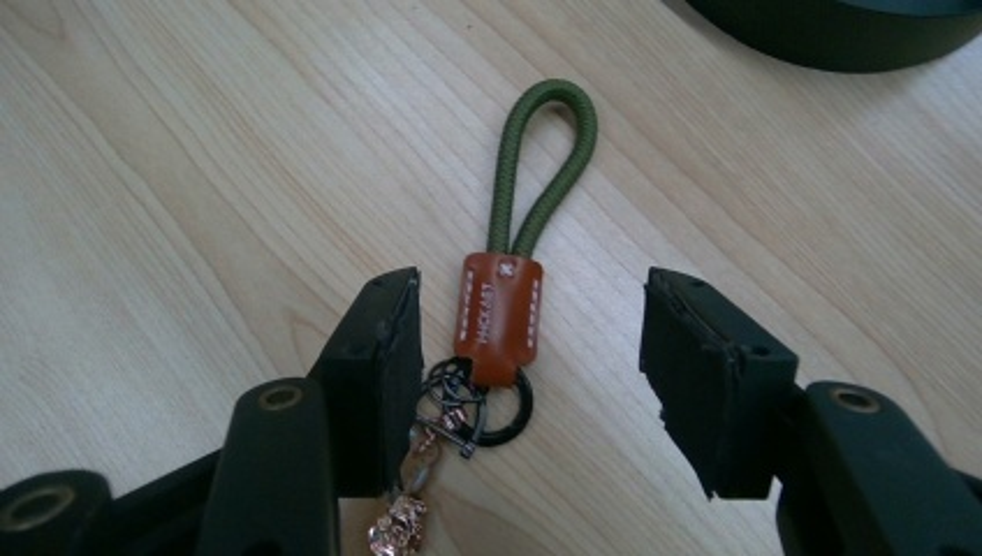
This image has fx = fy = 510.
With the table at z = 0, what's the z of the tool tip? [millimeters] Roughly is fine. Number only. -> 52
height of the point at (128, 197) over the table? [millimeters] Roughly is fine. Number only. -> 0
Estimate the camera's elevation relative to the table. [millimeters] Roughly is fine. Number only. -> 164
